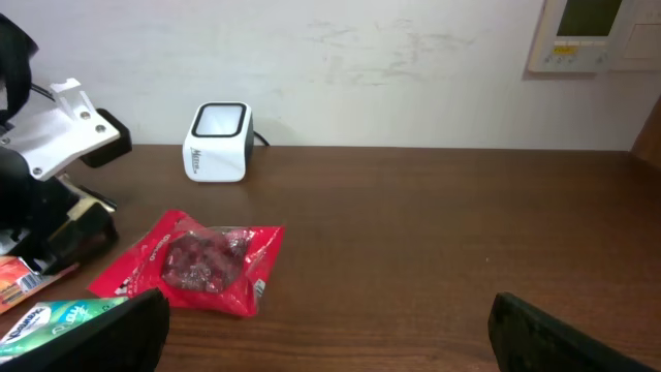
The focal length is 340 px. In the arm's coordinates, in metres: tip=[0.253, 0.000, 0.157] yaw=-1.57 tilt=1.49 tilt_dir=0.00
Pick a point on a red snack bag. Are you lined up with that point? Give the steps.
Red snack bag: at (208, 265)
Where the gripper would land, going straight down: below the image
Offset right in the image ≈ -0.104 m
Offset up in the image ≈ 0.153 m
Image right, in the arm's axes = (cos(yaw), sin(yaw)) = (cos(-1.57), sin(-1.57)) = (0.001, -1.000)
Image up, in the arm's axes = (-sin(yaw), cos(yaw)) = (1.000, 0.001)
Move = offset right × image right + offset up × image up = -0.104 × (0.001, -1.000) + 0.153 × (1.000, 0.001) = (0.153, 0.104) m
Goal = tip + move = (0.253, 0.000) + (0.153, 0.104) = (0.406, 0.104) m
Distance to move = √(0.153² + 0.104²) = 0.185 m
Lined up (within 0.02 m)? 0.185 ≥ 0.02, so no
